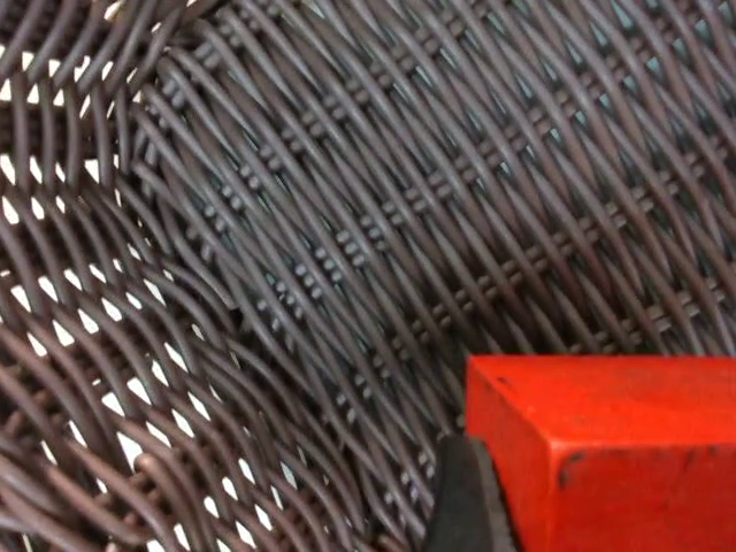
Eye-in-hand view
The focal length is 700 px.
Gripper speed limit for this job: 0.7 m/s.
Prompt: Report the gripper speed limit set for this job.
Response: 0.7 m/s

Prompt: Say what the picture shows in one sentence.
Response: A close-up of a red block in front of dark woven wicker, with a dark piece beside the block.

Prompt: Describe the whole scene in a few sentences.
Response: The view is filled by a woven wicker surface in dark brown and grey, with bright light showing through gaps on the left. A red block with scuffed edges is at the lower right. A dark piece, possibly part of the gripper, touches or sits just beside the block's left side.

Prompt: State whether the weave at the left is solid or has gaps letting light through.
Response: It has gaps letting light through.

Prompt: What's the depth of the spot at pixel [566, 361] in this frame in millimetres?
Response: 120 mm

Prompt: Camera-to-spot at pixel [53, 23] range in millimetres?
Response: 130 mm

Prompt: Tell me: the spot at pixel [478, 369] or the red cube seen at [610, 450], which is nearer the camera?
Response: the red cube seen at [610, 450]

